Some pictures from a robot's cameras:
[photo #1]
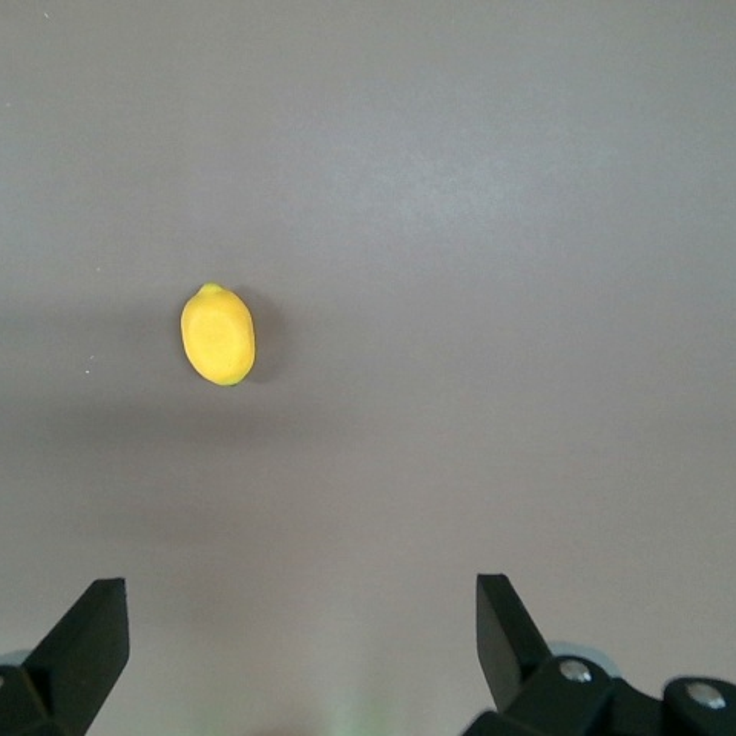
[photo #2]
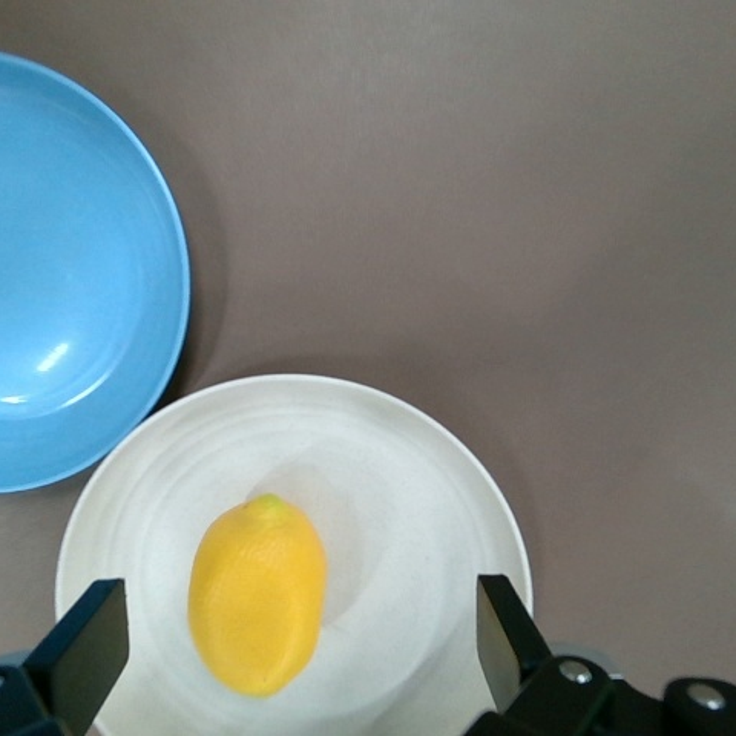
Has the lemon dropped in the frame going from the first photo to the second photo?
yes
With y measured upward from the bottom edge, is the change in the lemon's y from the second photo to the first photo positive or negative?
positive
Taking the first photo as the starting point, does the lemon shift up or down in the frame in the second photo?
down
